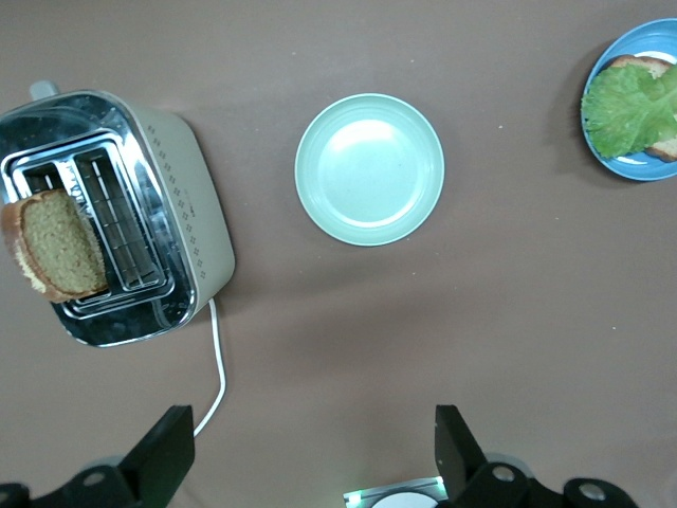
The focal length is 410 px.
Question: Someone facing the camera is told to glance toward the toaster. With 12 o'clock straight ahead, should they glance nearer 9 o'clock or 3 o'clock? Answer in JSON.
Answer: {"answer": "3 o'clock"}

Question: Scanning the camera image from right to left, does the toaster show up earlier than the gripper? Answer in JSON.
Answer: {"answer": "no"}

